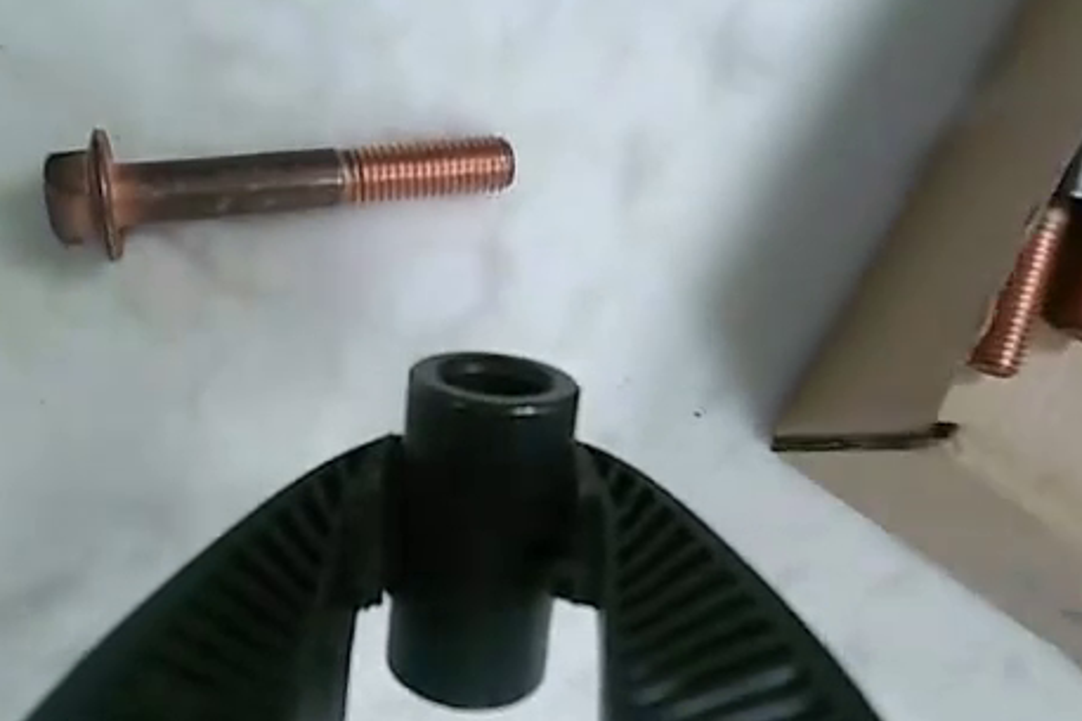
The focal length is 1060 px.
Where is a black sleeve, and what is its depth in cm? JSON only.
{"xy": [480, 525], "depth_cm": 11.9}
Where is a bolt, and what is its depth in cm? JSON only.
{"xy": [275, 178], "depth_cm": 17.0}
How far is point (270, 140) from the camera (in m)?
0.180
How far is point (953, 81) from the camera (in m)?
0.202
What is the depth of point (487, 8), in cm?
19.0
